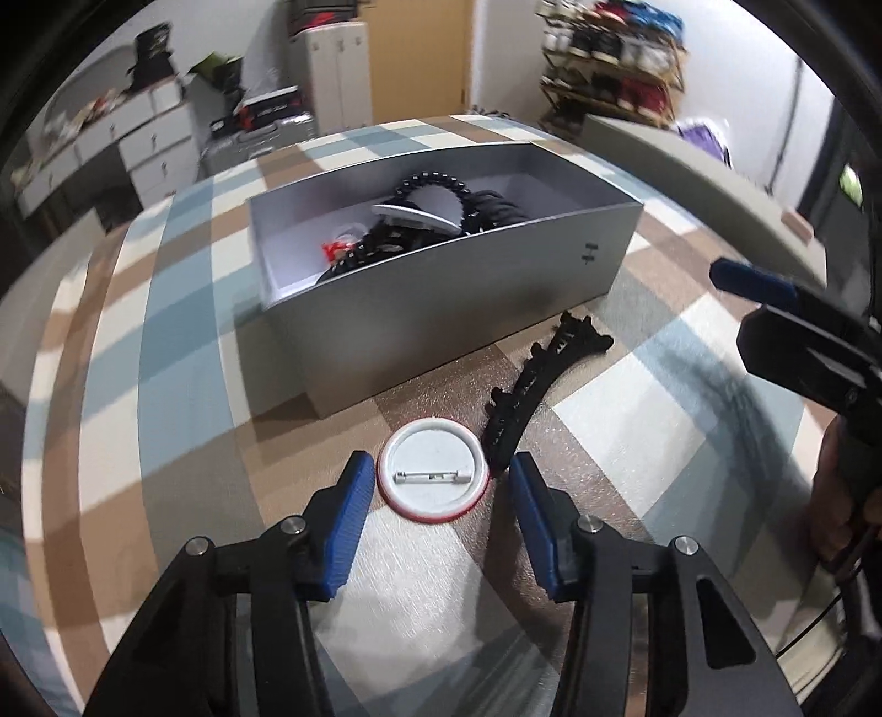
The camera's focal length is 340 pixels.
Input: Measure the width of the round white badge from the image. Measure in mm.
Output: about 41 millimetres
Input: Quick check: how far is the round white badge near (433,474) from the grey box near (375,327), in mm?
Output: about 58 millimetres
